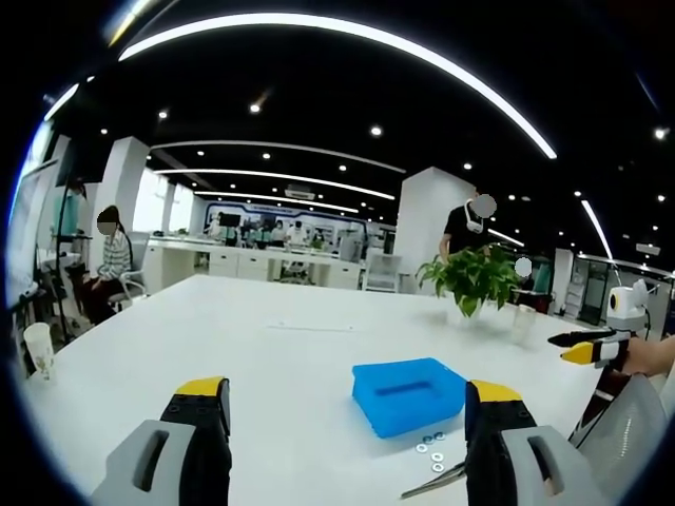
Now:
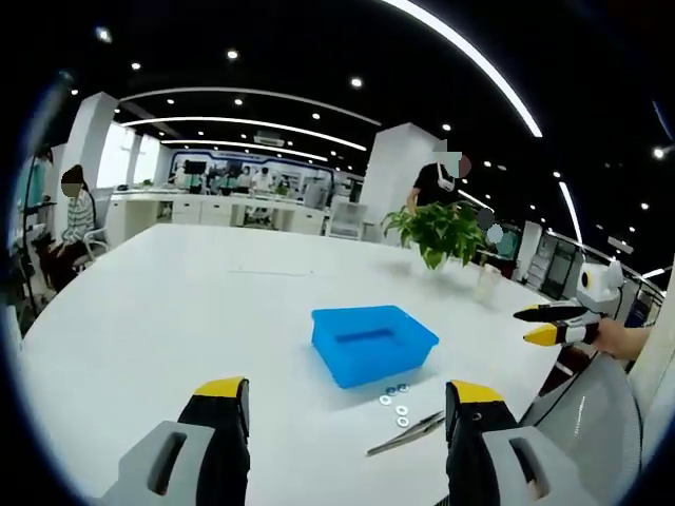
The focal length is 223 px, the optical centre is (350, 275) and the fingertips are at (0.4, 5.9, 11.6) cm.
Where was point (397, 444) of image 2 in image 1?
[432, 488]
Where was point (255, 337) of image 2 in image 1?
[297, 391]
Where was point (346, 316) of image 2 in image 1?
[385, 370]
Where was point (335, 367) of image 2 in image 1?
[375, 418]
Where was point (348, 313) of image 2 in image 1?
[387, 367]
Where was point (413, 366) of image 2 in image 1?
[450, 415]
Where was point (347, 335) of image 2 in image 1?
[386, 388]
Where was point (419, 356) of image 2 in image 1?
[456, 405]
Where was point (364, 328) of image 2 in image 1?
[403, 381]
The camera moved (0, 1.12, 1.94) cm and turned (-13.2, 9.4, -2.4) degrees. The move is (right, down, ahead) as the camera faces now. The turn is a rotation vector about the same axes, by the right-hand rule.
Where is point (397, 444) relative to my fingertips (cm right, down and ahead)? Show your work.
In image 1: (432, 488)
Lens distortion: too large to triangulate
Estimated depth: about 18.2 cm
Right of the camera: about 5.0 cm
Down from the camera: about 18.0 cm
Offset = (right, down, depth) - fingertips = (5.0, 18.0, 18.2) - (0.4, 5.9, 11.6) = (4.6, 12.1, 6.6) cm
Between the fingers? no
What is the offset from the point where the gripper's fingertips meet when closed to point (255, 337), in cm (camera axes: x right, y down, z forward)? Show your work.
In image 1: (297, 391)
Lens distortion: too large to triangulate
Estimated depth: about 30.3 cm
Right of the camera: about -14.2 cm
Down from the camera: about 9.4 cm
Offset = (right, down, depth) - fingertips = (-14.2, 9.4, 30.3) - (0.4, 5.9, 11.6) = (-14.6, 3.5, 18.7) cm
Between the fingers? no
